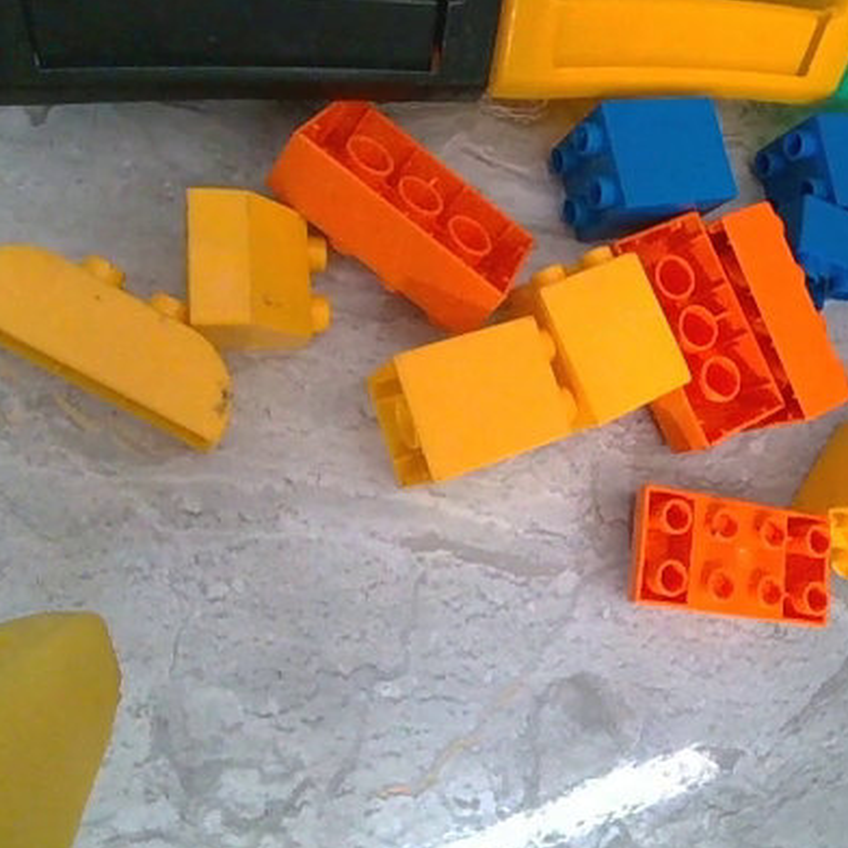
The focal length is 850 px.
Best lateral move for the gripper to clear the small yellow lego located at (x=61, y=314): right.
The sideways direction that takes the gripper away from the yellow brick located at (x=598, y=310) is left.
